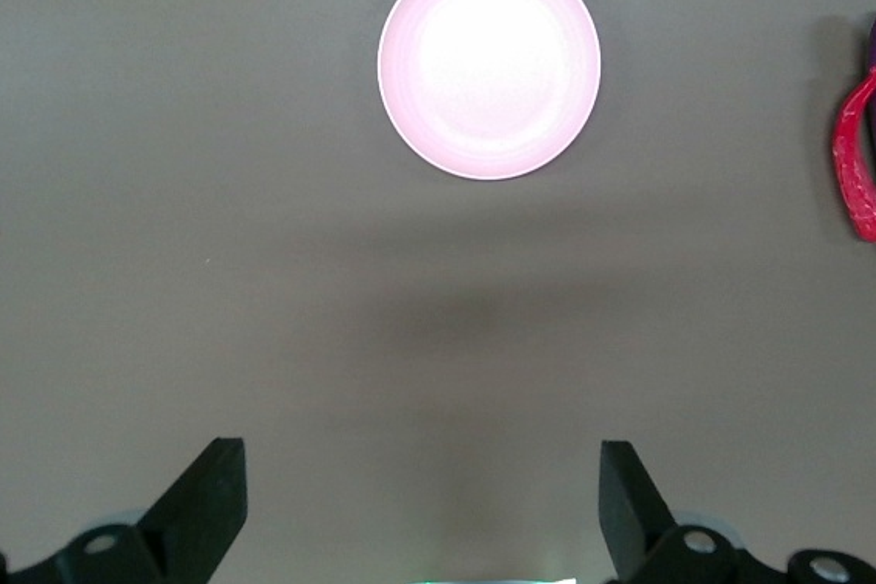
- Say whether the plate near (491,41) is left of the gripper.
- no
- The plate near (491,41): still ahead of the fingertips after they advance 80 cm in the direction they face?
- no
